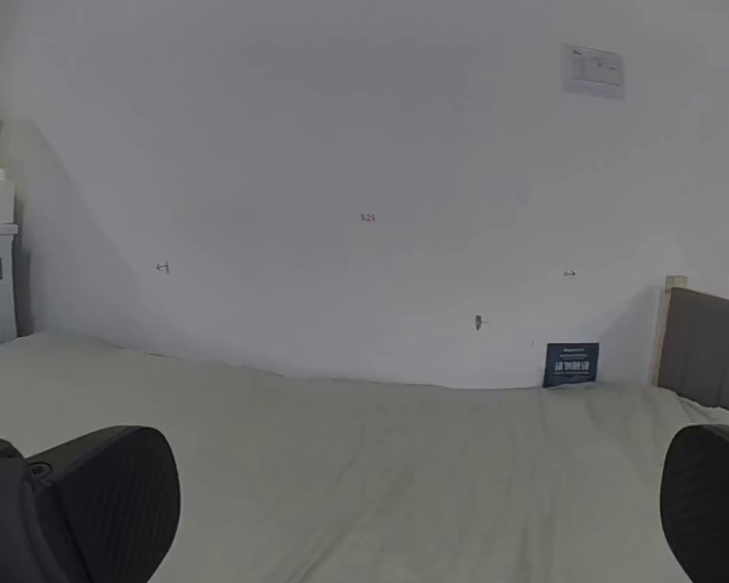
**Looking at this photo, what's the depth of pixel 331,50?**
116 centimetres.

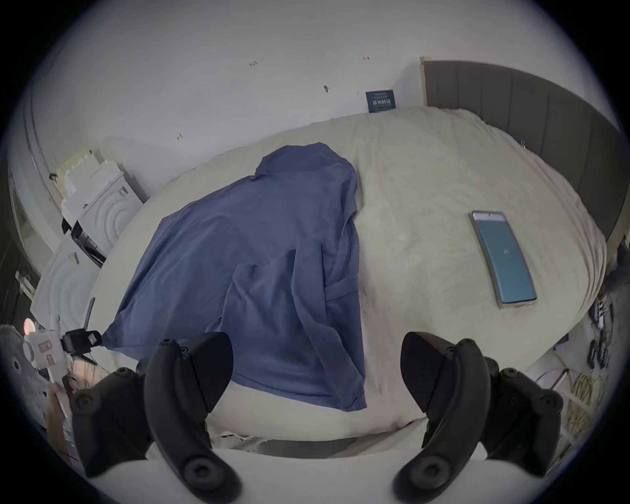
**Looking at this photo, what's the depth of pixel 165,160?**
96 centimetres.

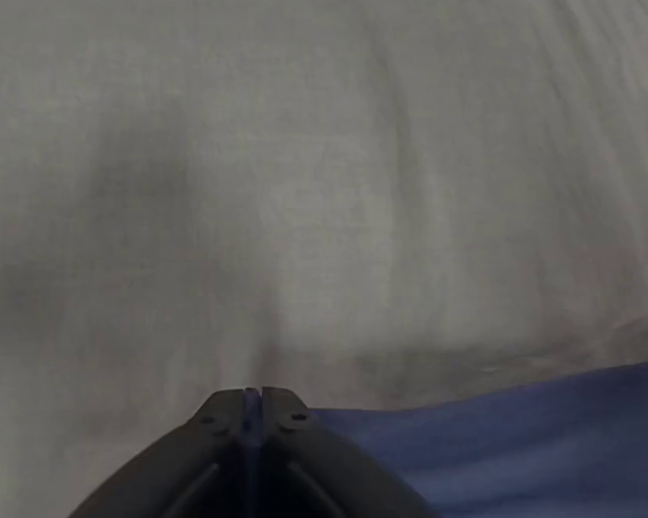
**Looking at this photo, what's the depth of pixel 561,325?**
23 centimetres.

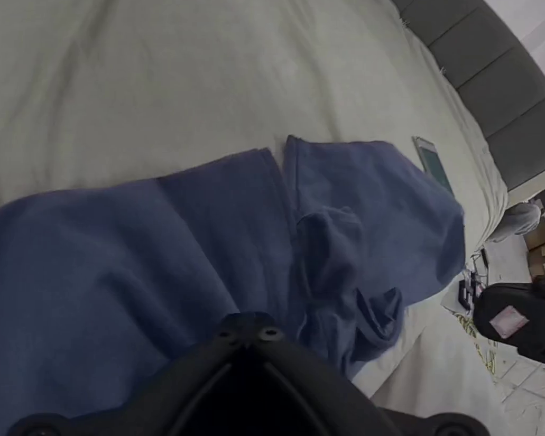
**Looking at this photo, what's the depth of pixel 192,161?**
18 centimetres.

